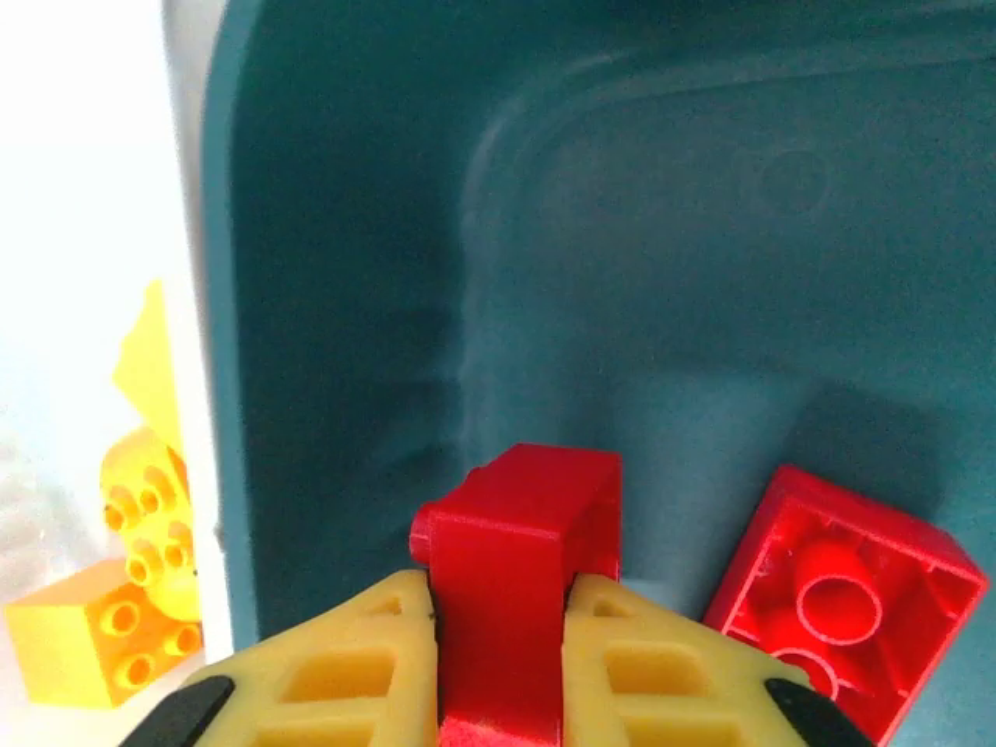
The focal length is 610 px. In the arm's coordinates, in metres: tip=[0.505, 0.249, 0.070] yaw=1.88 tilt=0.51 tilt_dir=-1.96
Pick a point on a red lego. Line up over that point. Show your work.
Red lego: pixel (522, 545)
Going straight down, the gripper lands at: (502, 611)
Gap right in the image ≈ 0.009 m
Gap up in the image ≈ 0.017 m
Image right, in the arm's axes = (cos(yaw), sin(yaw)) = (cos(1.88), sin(1.88)) = (-0.304, 0.953)
Image up, in the arm's axes = (-sin(yaw), cos(yaw)) = (-0.953, -0.304)
Move = gap right * image right + gap up * image up = 0.009 * (-0.304, 0.953) + 0.017 * (-0.953, -0.304) = (-0.019, 0.003) m
Goal = tip + move = (0.505, 0.249) + (-0.019, 0.003) = (0.486, 0.252) m
Length of the move = sqrt((-0.019)^2 + 0.003^2) = 0.019 m
Lined up before the move (within 0.02 m)? 0.019 < 0.02, so yes
